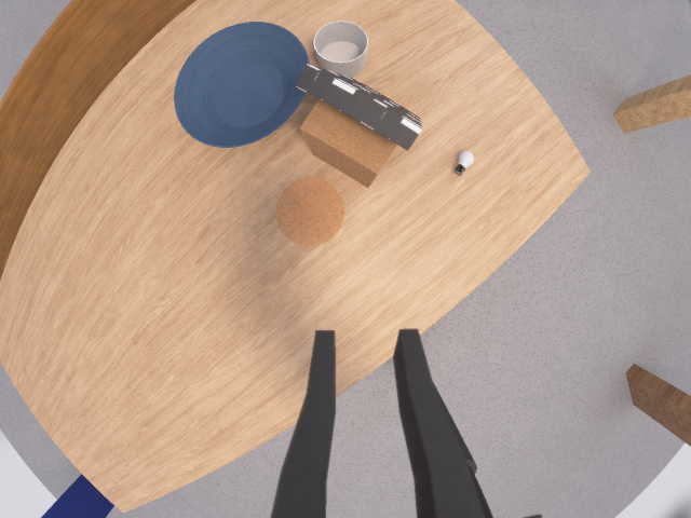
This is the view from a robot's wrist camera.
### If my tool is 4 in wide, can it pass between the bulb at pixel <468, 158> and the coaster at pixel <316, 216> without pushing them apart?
Yes.

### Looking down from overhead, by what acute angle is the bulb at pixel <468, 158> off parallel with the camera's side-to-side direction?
58 degrees.

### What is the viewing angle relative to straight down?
7 degrees.

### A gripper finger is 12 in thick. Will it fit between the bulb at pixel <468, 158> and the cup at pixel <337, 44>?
No.

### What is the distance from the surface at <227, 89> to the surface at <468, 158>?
16 in.

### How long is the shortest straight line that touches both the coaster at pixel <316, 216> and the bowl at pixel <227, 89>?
3 in.

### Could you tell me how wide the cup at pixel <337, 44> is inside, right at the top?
3 in.

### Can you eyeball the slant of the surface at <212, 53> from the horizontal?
51 degrees.

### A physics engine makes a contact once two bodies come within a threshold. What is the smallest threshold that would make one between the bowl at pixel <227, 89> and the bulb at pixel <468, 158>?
10 in.

